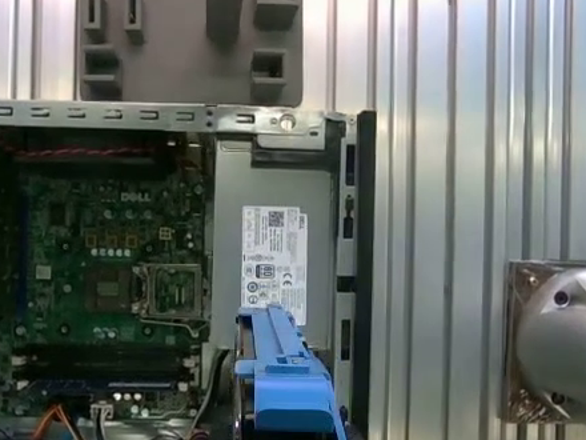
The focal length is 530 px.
Query: Distance between the point at [338, 348] and the disk at [289, 427] please
In millimeters, please.
Result: 225 mm.
Query: Distance between the point at [29, 183] and the point at [56, 331] please
In millimeters, please.
Result: 137 mm.
Query: Distance between the point at [308, 256] and the point at [233, 219] please
In millimeters, please.
Result: 55 mm.
Query: Distance between the point at [265, 63] and the point at [183, 204] please
In millimeters, please.
Result: 147 mm.
Query: Could you estimate how far the disk at [289, 427] is from the camera in millimeters?
Result: 119 mm.
